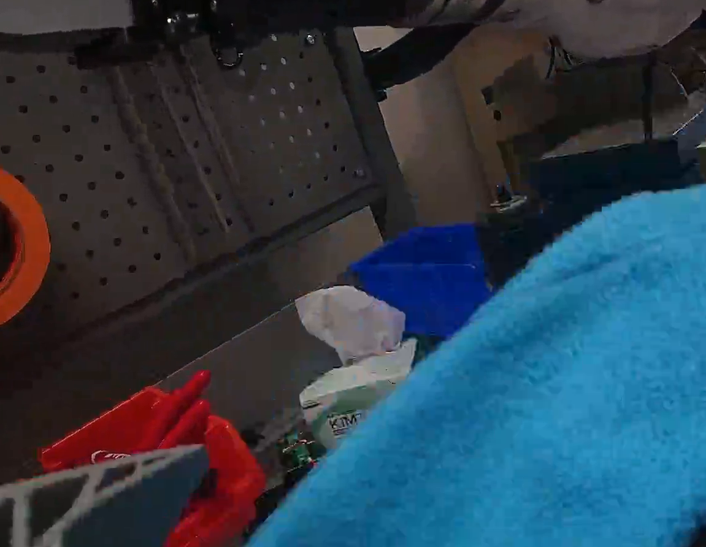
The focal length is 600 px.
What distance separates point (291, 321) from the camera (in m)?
0.582

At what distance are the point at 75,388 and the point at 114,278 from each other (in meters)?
0.097

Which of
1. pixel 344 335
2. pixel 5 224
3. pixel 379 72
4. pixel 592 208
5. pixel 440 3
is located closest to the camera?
pixel 440 3

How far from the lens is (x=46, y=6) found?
0.219 m

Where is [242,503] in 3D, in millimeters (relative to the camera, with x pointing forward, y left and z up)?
(376, 72, -147)

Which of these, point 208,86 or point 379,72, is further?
point 379,72

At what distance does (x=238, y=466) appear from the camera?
0.377 m

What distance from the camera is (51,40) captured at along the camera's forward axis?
0.736 ft

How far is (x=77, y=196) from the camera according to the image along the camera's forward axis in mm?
494

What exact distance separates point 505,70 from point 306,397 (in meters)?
0.666

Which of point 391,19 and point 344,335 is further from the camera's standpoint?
point 344,335

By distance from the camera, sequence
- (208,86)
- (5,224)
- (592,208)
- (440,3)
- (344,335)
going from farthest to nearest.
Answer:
1. (592,208)
2. (344,335)
3. (208,86)
4. (5,224)
5. (440,3)

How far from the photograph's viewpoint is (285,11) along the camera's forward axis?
7.82 inches

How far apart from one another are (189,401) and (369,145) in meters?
0.385

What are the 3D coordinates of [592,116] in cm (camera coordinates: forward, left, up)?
(98.5, -40.8, 27.2)

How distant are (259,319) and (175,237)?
113mm

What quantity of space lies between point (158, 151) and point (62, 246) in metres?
0.115

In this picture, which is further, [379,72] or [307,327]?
[379,72]

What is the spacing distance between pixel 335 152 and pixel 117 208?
0.798 ft

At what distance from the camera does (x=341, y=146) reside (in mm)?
662

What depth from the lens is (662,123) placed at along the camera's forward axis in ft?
2.468

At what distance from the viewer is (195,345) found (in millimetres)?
550

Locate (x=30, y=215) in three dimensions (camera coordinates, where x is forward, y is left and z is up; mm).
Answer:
(421, 230, 42)
